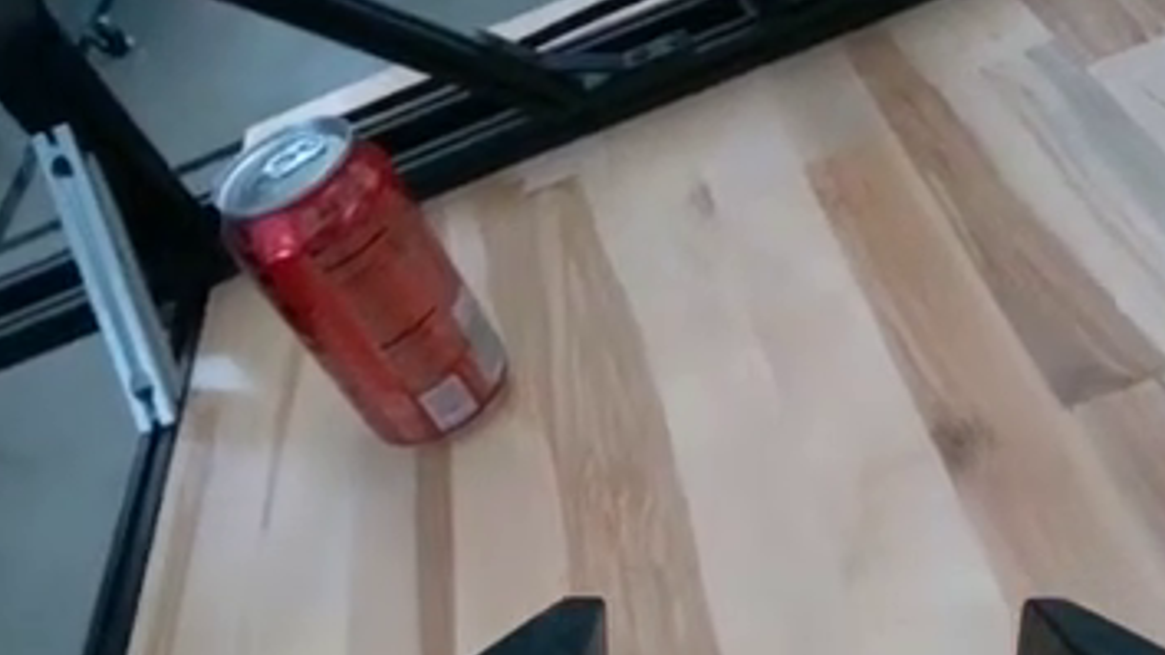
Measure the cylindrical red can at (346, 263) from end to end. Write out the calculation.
Actual size ≈ 12.6 cm
Edge pixels: (268, 139), (451, 428)
Apparent size = √((451 - 268)² + (428 - 139)²) = 342 px
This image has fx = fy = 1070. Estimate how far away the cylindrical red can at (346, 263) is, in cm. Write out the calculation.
Depth = focal length × actual size / apparent size = 1070 × 12.6 / 342 = 39.4 cm
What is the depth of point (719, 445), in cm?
39.3
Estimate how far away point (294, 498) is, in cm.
45.0
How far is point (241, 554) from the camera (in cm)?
43.6
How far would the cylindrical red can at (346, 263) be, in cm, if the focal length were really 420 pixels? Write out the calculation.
Depth = focal length × actual size / apparent size = 420 × 12.6 / 342 = 15.5 cm
